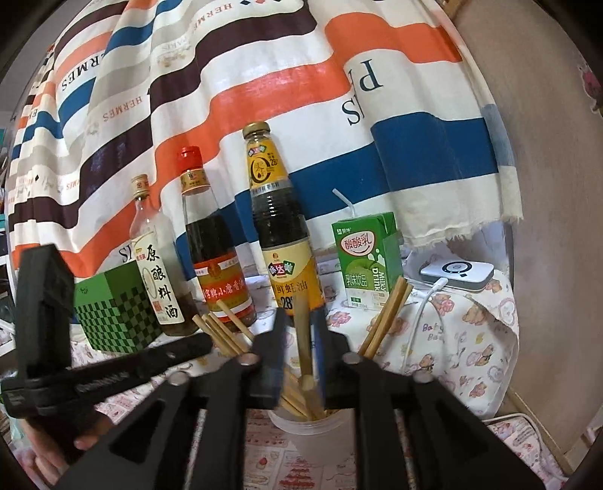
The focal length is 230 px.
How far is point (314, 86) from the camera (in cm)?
24.1
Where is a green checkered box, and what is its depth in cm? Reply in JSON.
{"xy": [113, 305], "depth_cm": 24.6}
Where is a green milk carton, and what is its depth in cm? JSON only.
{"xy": [368, 260], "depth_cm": 24.3}
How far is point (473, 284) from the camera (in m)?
0.20
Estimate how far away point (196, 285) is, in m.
0.33
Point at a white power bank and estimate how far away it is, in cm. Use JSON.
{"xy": [458, 275], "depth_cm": 22.5}
